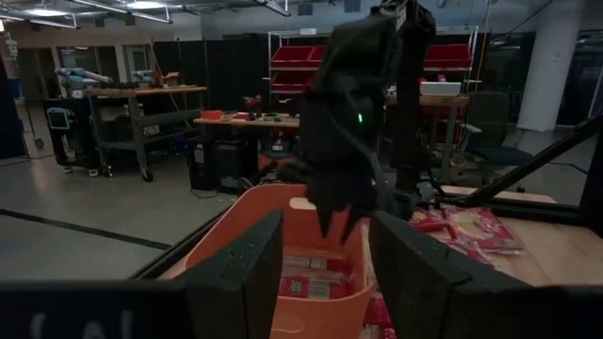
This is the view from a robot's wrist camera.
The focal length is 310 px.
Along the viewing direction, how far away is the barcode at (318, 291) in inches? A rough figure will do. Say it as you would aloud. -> sixteen inches
